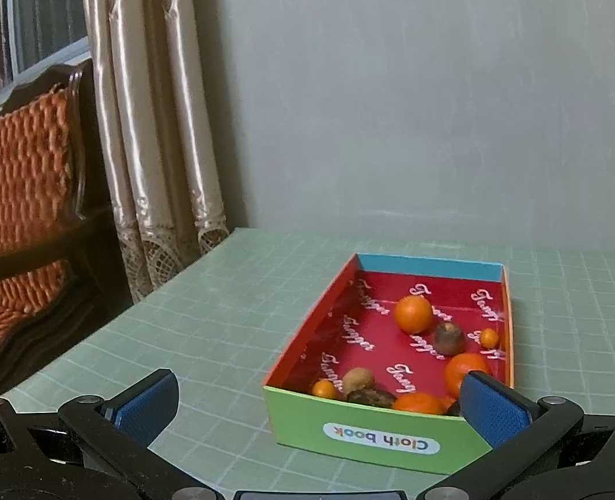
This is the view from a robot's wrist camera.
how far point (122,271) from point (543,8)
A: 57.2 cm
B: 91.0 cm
B: 91.0 cm
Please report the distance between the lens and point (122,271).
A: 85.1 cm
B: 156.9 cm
A: 85.1 cm
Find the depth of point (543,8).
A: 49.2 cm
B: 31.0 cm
A: 49.2 cm
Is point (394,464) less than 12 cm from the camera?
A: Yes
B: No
B: No
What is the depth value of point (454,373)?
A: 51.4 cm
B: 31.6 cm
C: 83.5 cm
B: 31.6 cm
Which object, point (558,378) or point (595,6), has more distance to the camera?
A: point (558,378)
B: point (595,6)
B: point (595,6)
